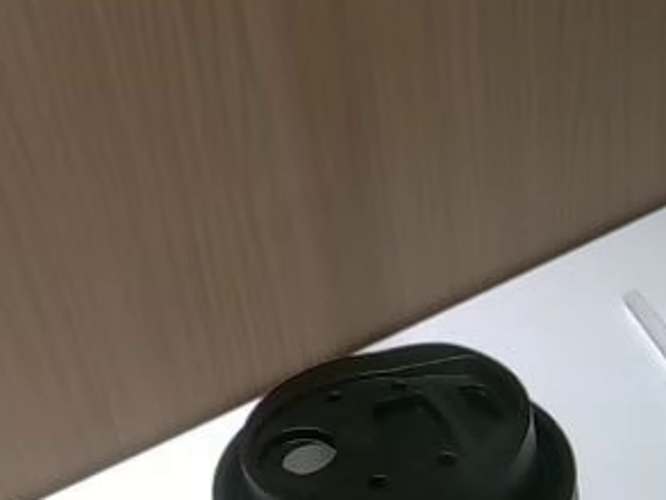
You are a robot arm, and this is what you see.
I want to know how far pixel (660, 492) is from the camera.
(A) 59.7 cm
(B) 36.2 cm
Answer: (B) 36.2 cm
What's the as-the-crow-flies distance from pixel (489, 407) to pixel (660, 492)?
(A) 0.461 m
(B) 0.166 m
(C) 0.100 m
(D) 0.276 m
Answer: (B) 0.166 m
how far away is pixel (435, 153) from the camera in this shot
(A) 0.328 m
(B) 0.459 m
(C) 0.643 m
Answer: (B) 0.459 m
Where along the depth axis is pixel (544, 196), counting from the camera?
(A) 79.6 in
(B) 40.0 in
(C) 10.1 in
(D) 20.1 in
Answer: (D) 20.1 in
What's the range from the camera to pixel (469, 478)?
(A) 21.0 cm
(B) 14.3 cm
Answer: (A) 21.0 cm
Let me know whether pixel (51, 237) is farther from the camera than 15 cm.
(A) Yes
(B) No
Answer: (A) Yes
